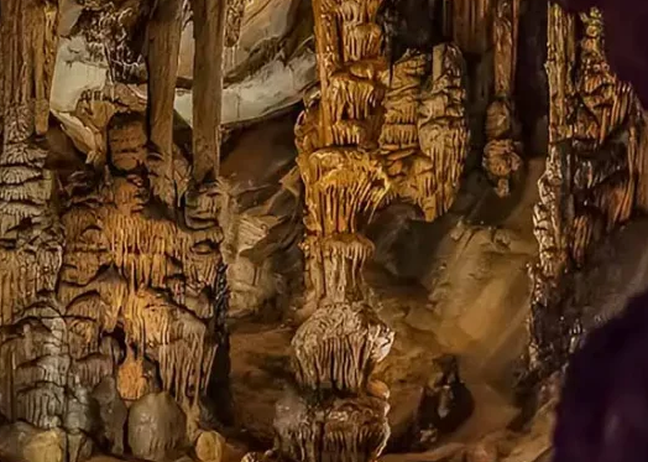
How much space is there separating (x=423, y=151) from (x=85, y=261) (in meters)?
2.77

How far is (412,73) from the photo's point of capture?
9292 mm

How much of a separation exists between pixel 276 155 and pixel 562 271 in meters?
2.39

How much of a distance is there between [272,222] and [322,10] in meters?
3.90

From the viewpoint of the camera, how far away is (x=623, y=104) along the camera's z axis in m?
8.32

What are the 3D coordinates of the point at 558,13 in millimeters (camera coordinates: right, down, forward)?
(1500, -1393, 8534)

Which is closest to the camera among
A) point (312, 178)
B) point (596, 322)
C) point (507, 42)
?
point (312, 178)

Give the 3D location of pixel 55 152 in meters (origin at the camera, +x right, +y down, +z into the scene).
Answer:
(-1.71, -0.50, 8.47)

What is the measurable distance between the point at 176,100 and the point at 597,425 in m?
5.01

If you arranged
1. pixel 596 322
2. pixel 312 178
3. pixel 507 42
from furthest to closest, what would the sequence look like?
pixel 507 42 → pixel 596 322 → pixel 312 178

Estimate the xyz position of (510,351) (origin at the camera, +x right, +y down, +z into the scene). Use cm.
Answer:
(121, 78, 869)

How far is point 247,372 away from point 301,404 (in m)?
2.97

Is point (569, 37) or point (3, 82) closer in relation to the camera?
point (3, 82)

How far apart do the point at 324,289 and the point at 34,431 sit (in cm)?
212

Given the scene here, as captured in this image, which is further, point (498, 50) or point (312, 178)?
point (498, 50)

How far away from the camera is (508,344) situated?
871cm

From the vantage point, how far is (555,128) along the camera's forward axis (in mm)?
8561

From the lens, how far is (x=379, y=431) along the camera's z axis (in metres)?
5.79

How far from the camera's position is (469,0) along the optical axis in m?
9.43

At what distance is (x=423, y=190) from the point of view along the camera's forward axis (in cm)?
917

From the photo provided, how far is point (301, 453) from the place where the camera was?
5.85 metres

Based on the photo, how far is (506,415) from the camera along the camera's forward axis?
816 cm

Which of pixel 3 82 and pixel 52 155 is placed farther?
pixel 52 155
